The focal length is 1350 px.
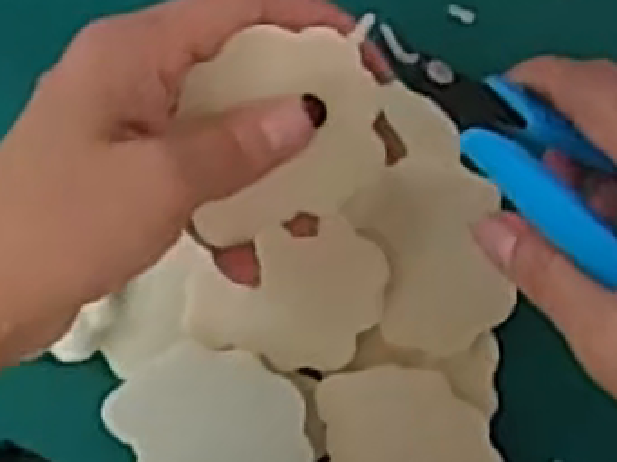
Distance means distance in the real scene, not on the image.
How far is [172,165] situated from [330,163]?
0.058 metres

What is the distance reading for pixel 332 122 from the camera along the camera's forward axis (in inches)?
14.45

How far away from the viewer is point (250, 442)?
1.496 feet

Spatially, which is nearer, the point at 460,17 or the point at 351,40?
the point at 351,40

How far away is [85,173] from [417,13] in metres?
0.188

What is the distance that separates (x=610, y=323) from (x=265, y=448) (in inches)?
6.49

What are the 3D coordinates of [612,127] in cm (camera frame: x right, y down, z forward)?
(7.6, -2.6, 34.6)

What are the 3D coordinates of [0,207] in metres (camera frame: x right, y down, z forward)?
(-0.074, -0.006, 0.320)

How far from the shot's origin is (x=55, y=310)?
329mm

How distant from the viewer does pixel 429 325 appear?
0.457 metres

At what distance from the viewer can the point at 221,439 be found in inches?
17.95

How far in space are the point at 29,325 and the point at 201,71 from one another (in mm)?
83

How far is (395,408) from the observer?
0.452 m

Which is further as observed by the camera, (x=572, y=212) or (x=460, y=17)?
(x=460, y=17)

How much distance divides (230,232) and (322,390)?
8.8 cm

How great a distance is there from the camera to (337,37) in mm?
356

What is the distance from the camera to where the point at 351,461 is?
0.456m

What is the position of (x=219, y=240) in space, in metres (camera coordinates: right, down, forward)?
(-0.026, 0.003, 0.390)

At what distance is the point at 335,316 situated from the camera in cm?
44.9

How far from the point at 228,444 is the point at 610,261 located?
6.56 inches
